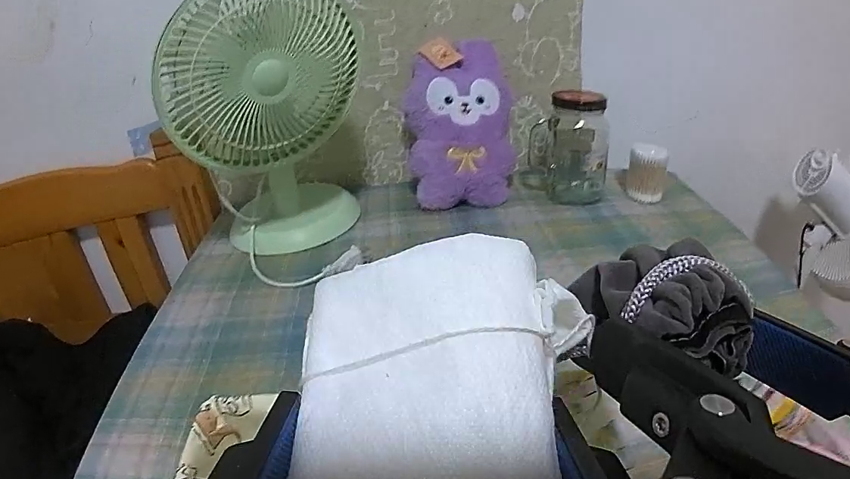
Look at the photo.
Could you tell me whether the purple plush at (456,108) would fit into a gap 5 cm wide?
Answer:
no
